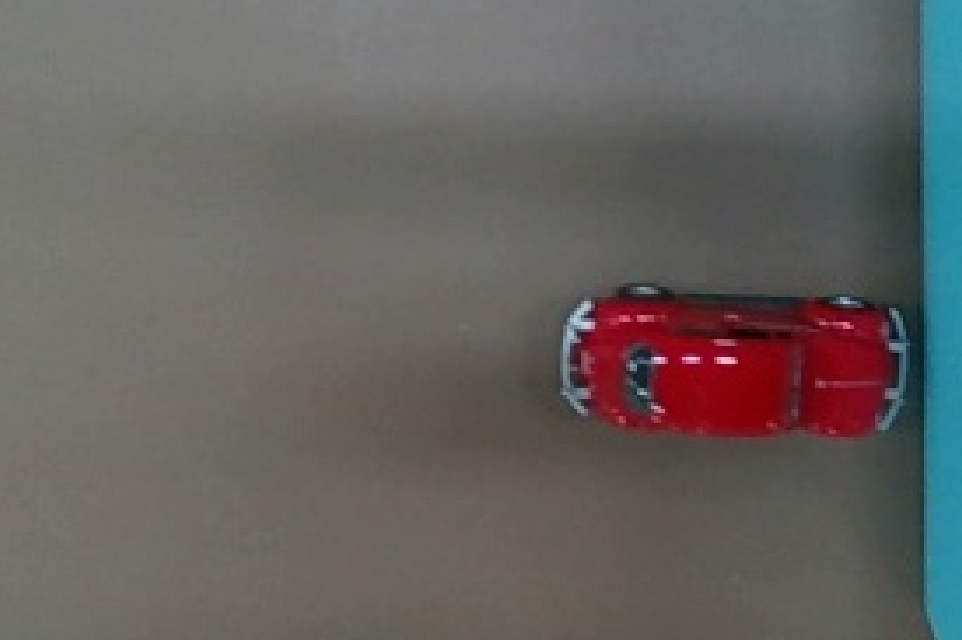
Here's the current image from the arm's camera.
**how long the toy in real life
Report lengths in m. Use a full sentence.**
The estimate for the length of the toy is 0.115 m.

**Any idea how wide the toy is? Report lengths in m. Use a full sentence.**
To fit around the toy, the fingers should spread 0.046 m.

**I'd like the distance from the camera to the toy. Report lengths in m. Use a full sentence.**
From the viewpoint of this photo, the toy is 0.429 m away.

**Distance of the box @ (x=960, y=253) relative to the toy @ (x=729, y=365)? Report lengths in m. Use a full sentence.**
Going straight from the toy to the box covers 0.079 m.

